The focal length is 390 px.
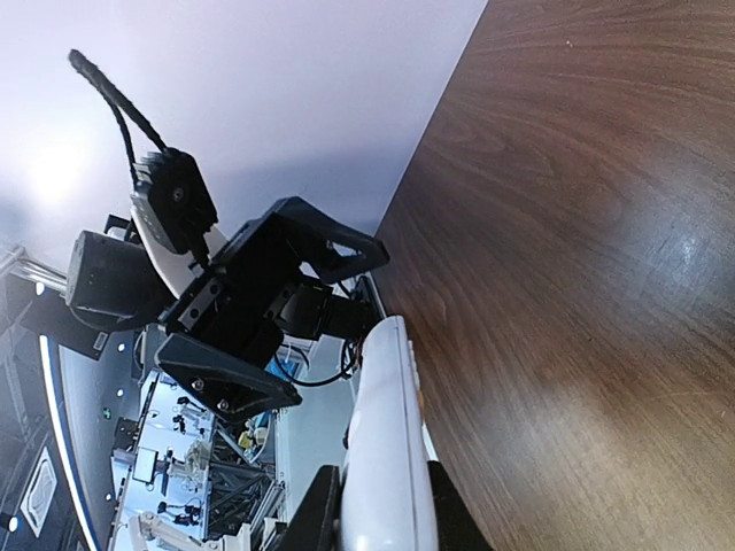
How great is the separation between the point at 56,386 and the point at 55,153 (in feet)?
14.95

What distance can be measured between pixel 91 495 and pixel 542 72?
602.3cm

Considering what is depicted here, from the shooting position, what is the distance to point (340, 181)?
0.68 m

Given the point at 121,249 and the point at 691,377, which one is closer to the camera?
the point at 691,377

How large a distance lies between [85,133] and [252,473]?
3517 millimetres

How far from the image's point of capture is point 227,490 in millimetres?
3109

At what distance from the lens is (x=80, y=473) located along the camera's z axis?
356.3 cm

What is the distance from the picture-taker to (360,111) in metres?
0.62

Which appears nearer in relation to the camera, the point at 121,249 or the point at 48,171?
the point at 121,249

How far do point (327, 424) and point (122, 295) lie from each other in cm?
47.2

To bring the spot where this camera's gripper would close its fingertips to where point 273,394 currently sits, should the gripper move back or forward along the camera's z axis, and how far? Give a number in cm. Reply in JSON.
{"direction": "forward", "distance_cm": 7.7}

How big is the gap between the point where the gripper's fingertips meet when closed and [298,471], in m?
0.72

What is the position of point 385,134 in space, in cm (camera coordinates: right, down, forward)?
(2.2, -24.1, 65.2)

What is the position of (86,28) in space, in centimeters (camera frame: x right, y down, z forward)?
(-48.8, -41.8, 44.6)

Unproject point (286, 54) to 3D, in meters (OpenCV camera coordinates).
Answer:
(-0.141, -0.358, 0.560)

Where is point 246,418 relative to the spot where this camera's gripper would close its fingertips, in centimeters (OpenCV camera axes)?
(-7.4, 2.8, 11.2)

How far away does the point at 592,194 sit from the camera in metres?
0.26

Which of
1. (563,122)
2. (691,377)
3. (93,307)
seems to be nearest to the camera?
(691,377)

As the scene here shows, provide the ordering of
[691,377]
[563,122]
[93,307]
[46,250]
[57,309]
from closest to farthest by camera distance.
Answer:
[691,377]
[93,307]
[563,122]
[46,250]
[57,309]

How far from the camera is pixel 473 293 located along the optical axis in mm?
374

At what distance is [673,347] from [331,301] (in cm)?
45.2

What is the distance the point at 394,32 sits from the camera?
0.57 meters

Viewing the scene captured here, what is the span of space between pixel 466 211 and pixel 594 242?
0.19 m

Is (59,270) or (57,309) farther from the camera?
(57,309)

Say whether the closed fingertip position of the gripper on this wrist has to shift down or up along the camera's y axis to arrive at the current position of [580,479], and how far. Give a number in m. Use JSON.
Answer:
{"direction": "down", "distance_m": 0.077}

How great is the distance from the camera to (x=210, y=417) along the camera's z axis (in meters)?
3.37

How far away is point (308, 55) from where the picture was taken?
567mm
